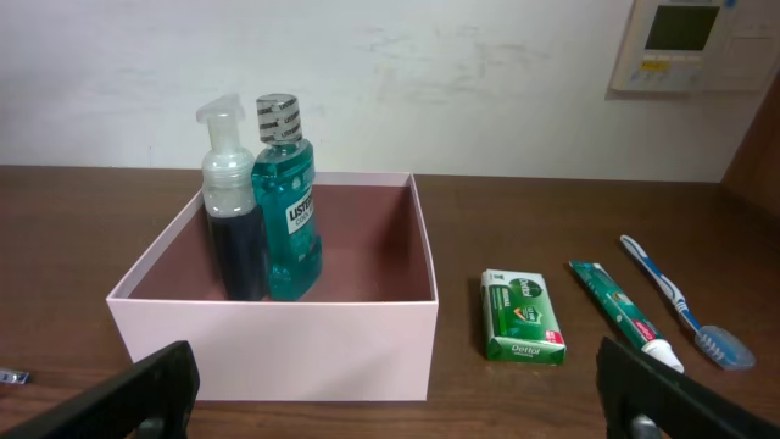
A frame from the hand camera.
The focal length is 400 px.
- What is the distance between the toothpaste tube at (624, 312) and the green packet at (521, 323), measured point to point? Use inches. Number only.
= 4
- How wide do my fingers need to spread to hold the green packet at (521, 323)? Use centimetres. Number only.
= 6
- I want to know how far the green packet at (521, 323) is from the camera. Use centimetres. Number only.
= 31
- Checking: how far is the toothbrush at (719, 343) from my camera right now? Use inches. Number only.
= 12
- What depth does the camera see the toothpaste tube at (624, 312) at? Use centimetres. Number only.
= 33
